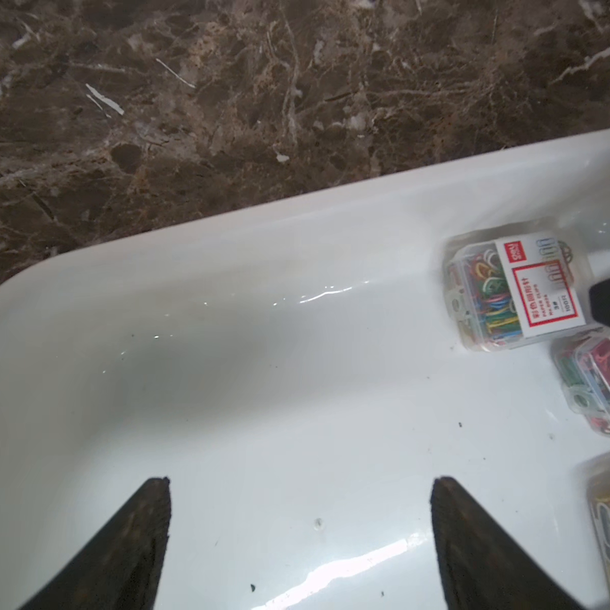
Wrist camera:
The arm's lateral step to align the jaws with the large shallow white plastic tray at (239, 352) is 30 millimeters to the left.
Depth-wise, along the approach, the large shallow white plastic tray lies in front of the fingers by 83 millimeters.
